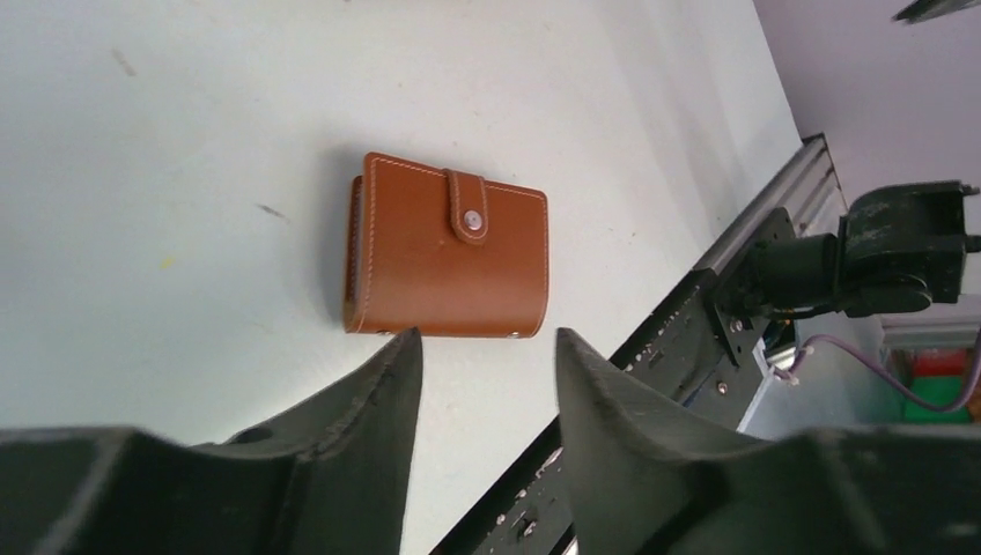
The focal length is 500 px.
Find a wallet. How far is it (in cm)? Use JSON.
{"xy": [448, 228], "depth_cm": 23.0}
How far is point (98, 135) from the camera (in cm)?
17.3
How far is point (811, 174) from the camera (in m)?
0.601
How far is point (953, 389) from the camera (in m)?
0.683
